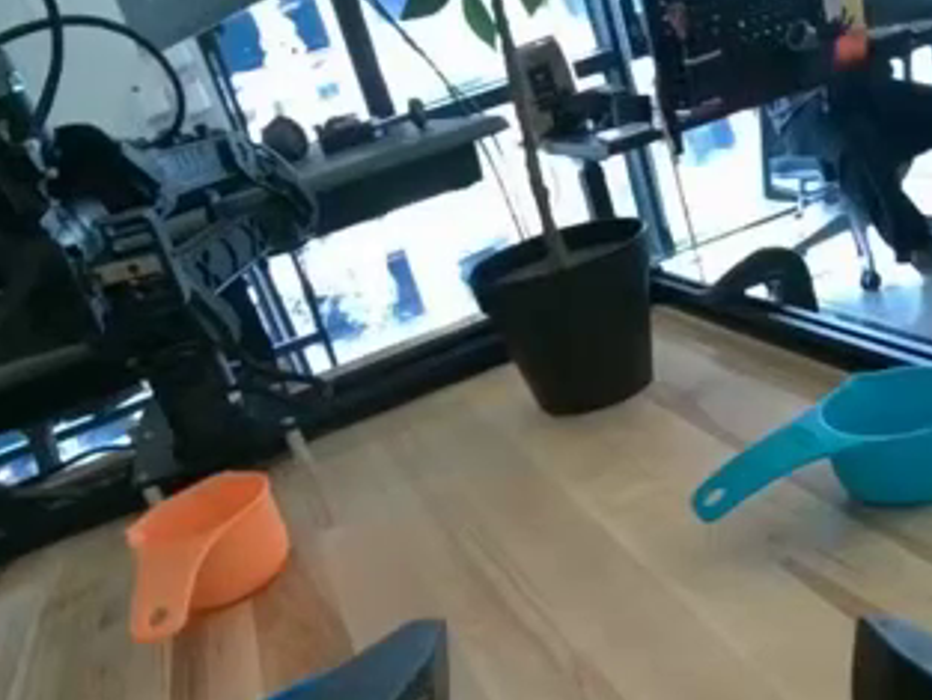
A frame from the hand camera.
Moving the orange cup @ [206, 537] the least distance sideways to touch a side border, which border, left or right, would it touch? left
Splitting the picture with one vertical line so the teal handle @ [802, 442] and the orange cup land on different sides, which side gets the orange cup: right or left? left
